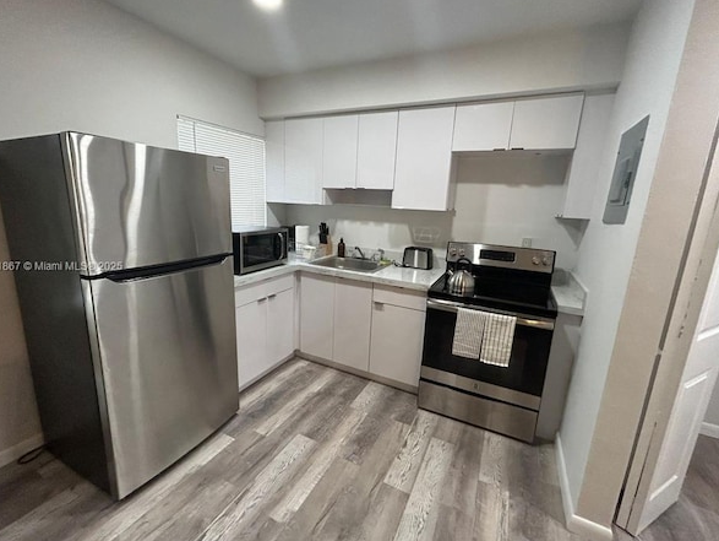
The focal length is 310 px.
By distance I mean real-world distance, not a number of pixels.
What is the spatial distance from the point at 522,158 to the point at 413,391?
1987 mm

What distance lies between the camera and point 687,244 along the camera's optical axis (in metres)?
1.14

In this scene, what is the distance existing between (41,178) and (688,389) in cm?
285

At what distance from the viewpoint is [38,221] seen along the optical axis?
133 cm

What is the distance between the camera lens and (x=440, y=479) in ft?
5.67

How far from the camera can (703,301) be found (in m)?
1.23

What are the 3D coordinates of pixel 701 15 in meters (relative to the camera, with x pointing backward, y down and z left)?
(-1.00, -0.81, -1.09)

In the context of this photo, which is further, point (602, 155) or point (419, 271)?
point (419, 271)

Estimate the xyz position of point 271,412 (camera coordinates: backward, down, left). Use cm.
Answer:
(-219, 99, 62)

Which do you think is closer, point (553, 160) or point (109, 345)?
point (109, 345)

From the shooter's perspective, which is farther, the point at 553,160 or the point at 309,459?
the point at 553,160

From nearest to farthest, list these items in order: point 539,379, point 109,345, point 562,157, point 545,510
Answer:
point 109,345, point 545,510, point 539,379, point 562,157

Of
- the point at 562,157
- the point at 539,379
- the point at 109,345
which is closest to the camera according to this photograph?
the point at 109,345

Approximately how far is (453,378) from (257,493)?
1.35 m

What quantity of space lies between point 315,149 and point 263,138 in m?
0.63

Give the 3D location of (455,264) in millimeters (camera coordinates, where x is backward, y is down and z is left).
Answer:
(-2374, -48, -718)

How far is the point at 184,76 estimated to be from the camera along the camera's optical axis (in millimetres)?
2228

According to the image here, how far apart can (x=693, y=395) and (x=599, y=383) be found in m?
0.45

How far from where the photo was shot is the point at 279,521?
1456 mm

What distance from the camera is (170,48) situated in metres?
2.11

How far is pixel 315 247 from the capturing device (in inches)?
115

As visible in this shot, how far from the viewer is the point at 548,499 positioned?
1637 mm

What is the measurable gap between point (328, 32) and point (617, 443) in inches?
104
